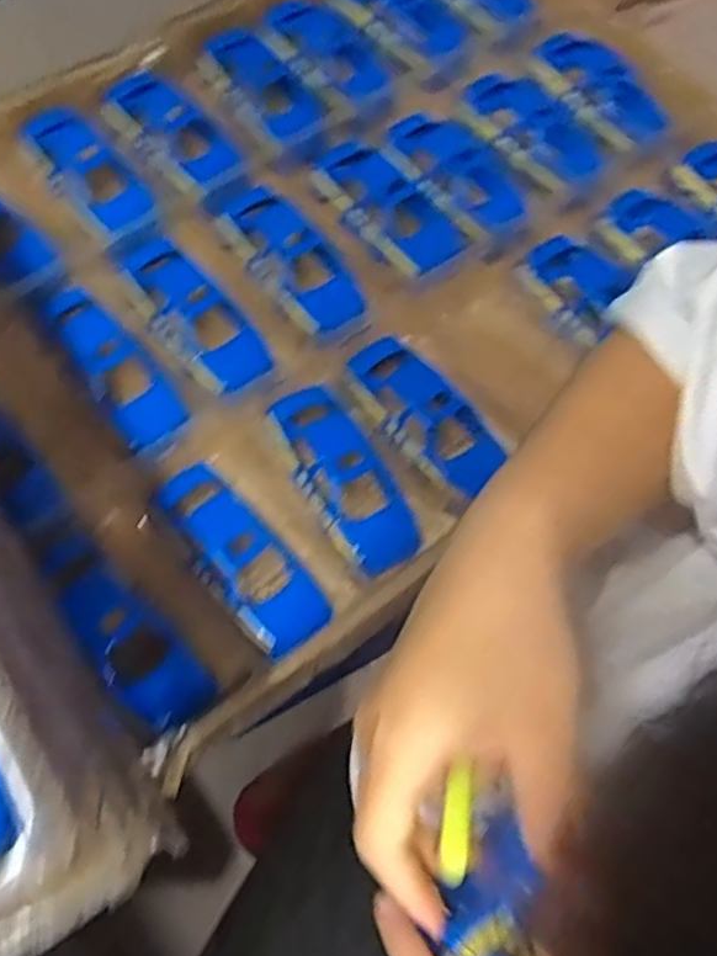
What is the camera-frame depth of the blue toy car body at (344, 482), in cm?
49.3
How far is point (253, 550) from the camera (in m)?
0.448
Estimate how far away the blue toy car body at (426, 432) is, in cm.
51.2
